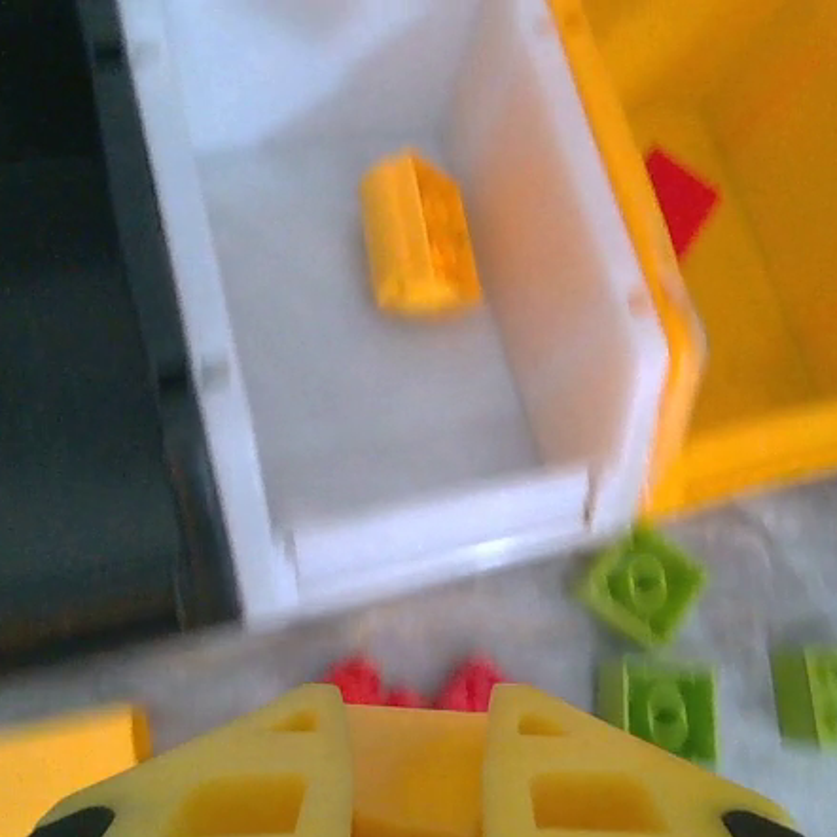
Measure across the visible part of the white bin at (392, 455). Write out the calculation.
Real size ≈ 11.9 cm
Opposite edges: (182, 314), (621, 221)
Size in pixels = √((621 - 182)² + (314 - 221)²) = 449 px
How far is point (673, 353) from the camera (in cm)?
19.7
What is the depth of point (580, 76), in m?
0.213
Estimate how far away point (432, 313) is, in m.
0.270
